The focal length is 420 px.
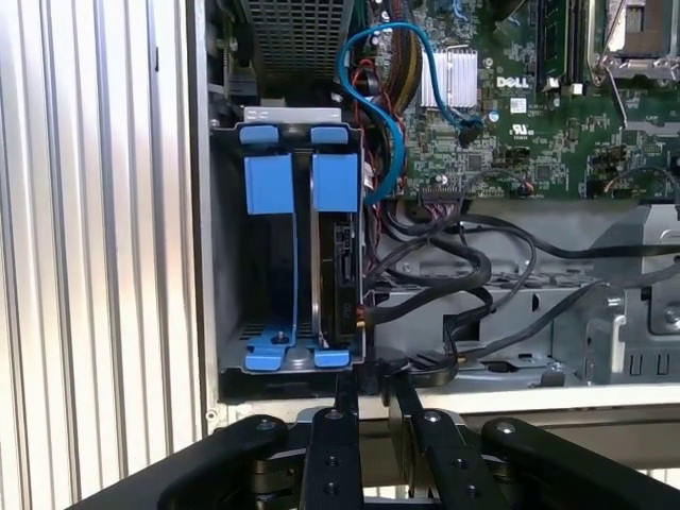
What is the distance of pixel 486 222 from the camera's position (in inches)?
13.55

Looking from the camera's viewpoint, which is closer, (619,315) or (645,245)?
(619,315)

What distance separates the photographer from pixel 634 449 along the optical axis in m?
0.201

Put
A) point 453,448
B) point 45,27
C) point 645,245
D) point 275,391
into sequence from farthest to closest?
1. point 45,27
2. point 645,245
3. point 275,391
4. point 453,448

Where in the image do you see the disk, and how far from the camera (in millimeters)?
(342, 278), 201 millimeters

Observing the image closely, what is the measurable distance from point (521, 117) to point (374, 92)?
0.138 metres

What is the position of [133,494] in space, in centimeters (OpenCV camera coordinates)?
(-3.8, 4.3, 7.7)

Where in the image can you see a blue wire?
(398, 139)

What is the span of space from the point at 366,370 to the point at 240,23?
7.23 inches

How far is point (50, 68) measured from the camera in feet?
1.050

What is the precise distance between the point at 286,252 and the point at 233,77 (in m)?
0.162

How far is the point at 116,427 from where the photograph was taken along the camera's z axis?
1.121ft

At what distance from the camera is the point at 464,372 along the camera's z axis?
0.247m

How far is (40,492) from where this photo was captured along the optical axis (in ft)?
1.110

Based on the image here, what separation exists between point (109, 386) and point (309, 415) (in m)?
0.295

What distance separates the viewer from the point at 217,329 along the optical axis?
0.615ft

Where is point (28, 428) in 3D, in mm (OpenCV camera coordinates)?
(-251, 136, 335)

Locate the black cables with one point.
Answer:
(457,250)

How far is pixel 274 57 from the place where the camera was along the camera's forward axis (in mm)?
255

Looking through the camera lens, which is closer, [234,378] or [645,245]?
[234,378]
